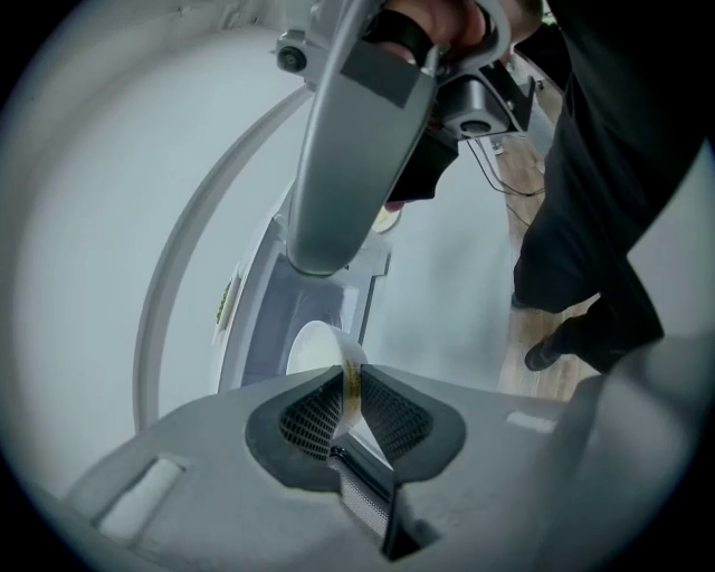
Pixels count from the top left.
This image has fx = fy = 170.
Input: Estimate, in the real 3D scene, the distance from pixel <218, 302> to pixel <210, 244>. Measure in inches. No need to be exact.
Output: ~16 in
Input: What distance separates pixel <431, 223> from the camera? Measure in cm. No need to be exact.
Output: Roughly 33 cm.
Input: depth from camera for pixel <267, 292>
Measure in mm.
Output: It's about 252 mm away.
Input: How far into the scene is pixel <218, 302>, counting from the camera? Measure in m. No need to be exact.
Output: Roughly 0.97 m from the viewpoint.
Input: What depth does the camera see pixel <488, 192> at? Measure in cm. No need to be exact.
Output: Close to 25 cm.
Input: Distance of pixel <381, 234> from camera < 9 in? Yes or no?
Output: No
